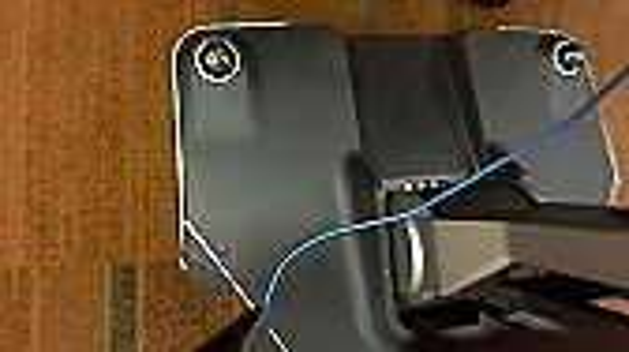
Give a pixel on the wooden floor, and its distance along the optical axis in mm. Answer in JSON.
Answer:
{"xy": [84, 189], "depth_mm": 641}

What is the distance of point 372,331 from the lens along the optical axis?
383 millimetres

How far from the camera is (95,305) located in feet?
2.073

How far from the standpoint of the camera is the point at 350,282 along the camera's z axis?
1.285ft

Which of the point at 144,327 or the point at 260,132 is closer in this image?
the point at 260,132

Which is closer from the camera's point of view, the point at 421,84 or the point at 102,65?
the point at 421,84

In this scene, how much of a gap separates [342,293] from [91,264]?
513 mm

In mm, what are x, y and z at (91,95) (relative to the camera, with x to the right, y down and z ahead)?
(-429, -156, 654)

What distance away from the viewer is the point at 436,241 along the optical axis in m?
0.374

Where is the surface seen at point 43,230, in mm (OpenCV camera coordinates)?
(-499, 100, 624)

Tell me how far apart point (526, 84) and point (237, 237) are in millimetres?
489

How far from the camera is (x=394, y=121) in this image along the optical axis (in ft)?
1.615

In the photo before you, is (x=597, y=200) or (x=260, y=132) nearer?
(x=260, y=132)

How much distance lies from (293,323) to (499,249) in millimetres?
228

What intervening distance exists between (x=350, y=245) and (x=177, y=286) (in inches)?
16.76

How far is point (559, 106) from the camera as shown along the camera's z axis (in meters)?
0.534

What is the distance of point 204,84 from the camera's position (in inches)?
16.52

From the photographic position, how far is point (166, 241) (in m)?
0.662
